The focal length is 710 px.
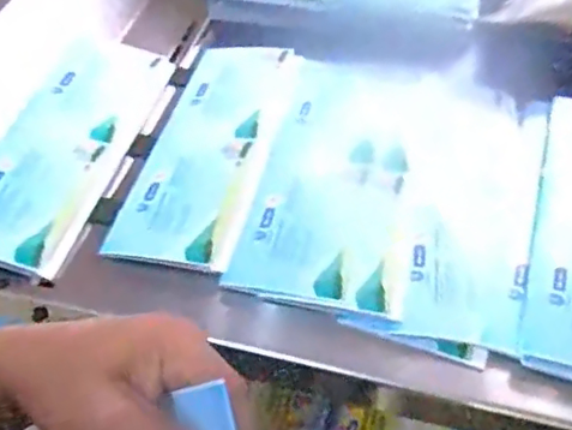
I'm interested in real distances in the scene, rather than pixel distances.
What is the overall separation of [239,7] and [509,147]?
367mm

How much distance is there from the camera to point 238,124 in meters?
0.712

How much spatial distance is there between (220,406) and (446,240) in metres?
0.360

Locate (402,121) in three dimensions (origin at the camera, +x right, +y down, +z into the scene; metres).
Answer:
(0.112, -0.090, 0.687)

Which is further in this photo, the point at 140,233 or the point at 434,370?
the point at 140,233

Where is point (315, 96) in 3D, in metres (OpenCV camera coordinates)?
(0.031, -0.121, 0.731)

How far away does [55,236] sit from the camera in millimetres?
620

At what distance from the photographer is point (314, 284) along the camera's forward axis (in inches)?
22.51

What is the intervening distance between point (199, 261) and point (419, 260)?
183mm

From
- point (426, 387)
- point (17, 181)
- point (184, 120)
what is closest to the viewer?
point (426, 387)

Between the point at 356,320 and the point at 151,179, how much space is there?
24.4cm

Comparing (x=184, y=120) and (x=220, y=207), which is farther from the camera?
(x=184, y=120)

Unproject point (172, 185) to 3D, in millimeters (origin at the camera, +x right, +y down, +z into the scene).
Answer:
(-107, -28, 664)

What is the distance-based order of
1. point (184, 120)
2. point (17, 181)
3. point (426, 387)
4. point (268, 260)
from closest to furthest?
point (426, 387) → point (268, 260) → point (17, 181) → point (184, 120)

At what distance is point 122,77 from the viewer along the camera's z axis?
0.767 m

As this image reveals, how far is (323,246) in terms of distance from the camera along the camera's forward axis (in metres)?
0.599

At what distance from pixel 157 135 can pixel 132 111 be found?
0.041 m

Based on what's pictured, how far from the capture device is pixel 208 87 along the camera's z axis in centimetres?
76.5

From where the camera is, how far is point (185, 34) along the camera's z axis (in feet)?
2.781

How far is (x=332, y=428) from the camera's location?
41.69 inches

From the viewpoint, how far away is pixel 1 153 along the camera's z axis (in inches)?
26.78

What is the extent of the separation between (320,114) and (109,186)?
220mm

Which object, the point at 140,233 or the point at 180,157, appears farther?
the point at 180,157
